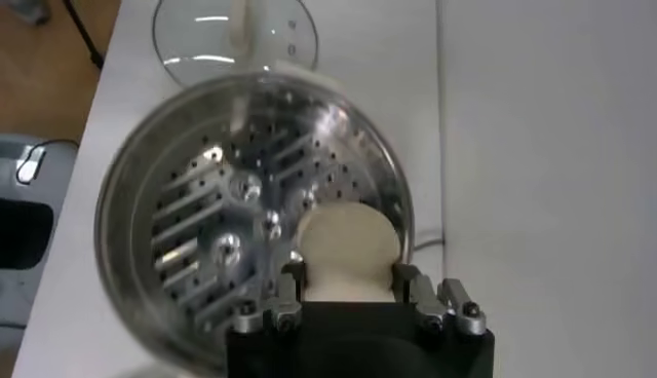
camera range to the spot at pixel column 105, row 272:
27.6cm.
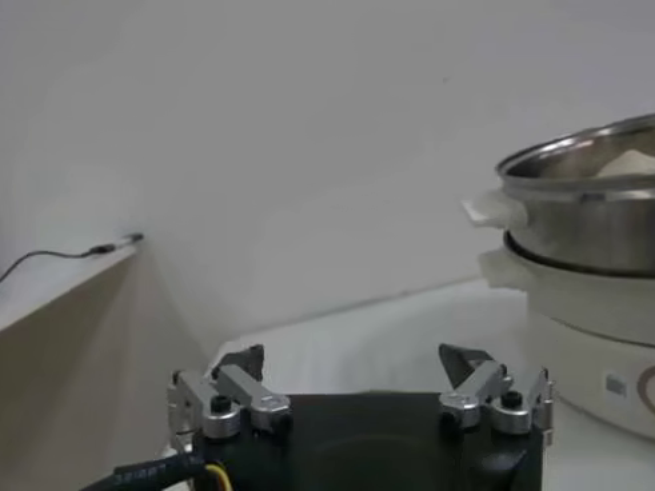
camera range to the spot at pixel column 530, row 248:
37.2cm.
